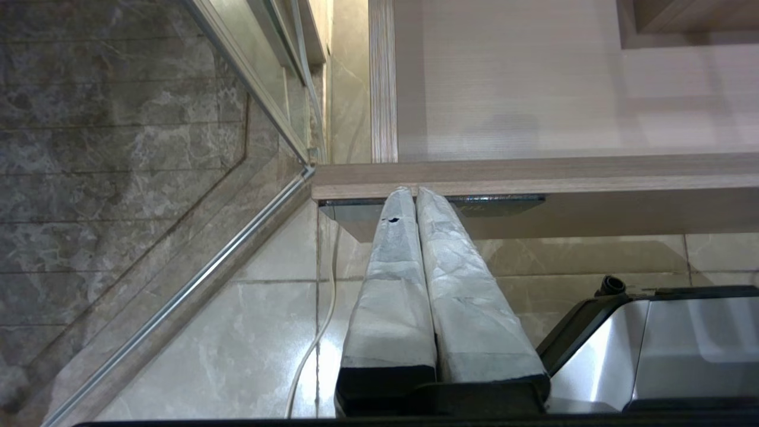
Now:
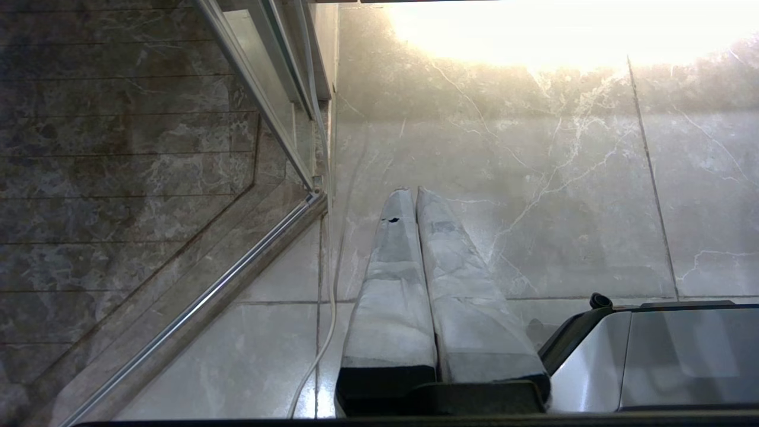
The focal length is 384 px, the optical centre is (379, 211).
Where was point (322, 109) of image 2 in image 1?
[316, 74]
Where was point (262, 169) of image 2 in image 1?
[254, 141]
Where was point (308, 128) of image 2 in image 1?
[301, 96]
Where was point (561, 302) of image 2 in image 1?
[569, 278]
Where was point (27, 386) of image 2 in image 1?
[25, 368]
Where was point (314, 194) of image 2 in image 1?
[310, 168]
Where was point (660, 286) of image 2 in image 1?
[671, 261]
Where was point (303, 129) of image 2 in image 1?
[296, 97]
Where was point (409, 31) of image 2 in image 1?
out of view
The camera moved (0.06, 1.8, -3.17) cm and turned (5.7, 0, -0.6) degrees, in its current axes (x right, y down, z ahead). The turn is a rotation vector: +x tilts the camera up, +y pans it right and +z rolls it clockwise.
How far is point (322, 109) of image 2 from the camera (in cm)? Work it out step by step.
Match in image 1: (316, 74)
Lens distortion: small
Corrected for the turn = (316, 74) rotated by (-5.7, 0, 0.6) degrees = (319, 115)
Shift in y = 115 - 109 = 6 px, too small to triangulate
Depth ~ 64.0 cm
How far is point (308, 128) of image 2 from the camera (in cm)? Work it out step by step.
Match in image 1: (301, 96)
Lens distortion: small
Corrected for the turn = (301, 96) rotated by (-5.7, 0, 0.6) degrees = (304, 136)
Shift in y = 136 - 128 = 8 px, too small to triangulate
Depth ~ 62.9 cm
